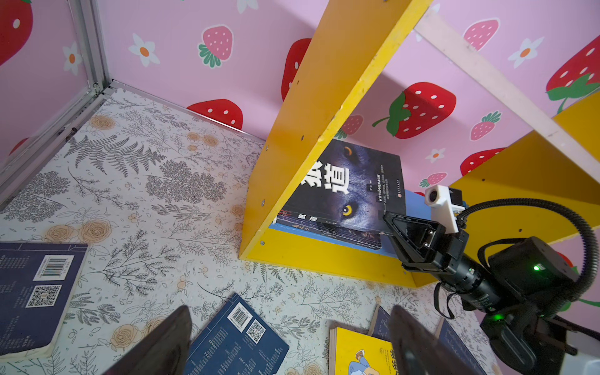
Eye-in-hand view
The yellow book at pixel <361, 354> is the target. How far do I shift sideways and vertically to align (centimetres)?
=> right 14 and down 34
Camera view: the navy book at pixel <238, 347> left or right of the gripper?
=> left
Which way, up or down in its own camera frame, should the end effector shift to point directly at the navy book at pixel <238, 347>?
=> down
How far am I from the dark book at pixel <351, 186>, measured at the fingertips (centimetres)? Number only.
=> 28
